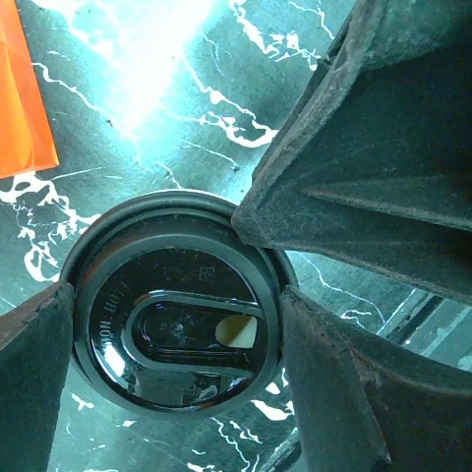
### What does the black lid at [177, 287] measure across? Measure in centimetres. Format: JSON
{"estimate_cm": 6.9}

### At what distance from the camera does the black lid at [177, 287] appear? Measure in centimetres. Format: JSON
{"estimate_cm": 13.8}

